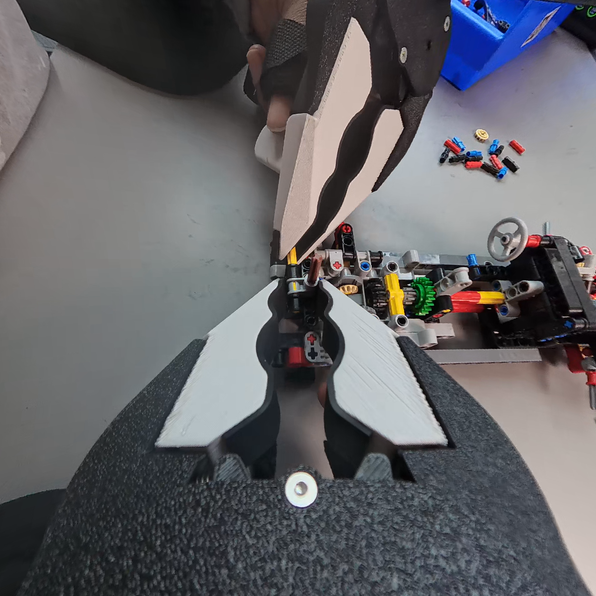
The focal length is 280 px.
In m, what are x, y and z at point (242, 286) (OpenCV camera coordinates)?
(-0.034, -0.006, 0.172)

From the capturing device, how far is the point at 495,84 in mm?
314

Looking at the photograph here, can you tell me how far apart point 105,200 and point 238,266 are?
9.1cm

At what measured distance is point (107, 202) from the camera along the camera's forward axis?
17.9cm

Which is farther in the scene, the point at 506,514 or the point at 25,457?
the point at 25,457

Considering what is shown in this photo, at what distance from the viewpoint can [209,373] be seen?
0.264ft

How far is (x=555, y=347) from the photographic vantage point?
19.2cm

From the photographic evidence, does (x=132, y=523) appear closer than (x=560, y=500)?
Yes

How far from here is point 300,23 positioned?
0.449ft

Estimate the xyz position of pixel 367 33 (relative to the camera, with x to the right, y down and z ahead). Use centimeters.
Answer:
(3.0, -11.2, 12.4)

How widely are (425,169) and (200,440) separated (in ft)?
0.859

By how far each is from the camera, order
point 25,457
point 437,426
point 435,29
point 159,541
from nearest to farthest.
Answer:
point 159,541 < point 437,426 < point 25,457 < point 435,29

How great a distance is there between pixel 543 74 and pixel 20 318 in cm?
55.3

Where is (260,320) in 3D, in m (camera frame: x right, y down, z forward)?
(-0.013, 0.008, 0.102)

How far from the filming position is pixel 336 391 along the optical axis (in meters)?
0.074

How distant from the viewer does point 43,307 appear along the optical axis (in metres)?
0.149

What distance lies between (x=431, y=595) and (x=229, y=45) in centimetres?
32.3

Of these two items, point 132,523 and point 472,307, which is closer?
point 132,523

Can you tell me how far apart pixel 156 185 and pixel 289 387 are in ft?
0.509

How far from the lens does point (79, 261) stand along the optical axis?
162 millimetres

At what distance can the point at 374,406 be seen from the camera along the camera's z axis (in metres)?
0.070

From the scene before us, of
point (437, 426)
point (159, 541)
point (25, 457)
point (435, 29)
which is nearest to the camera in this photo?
point (159, 541)

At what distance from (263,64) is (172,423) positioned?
0.168 metres
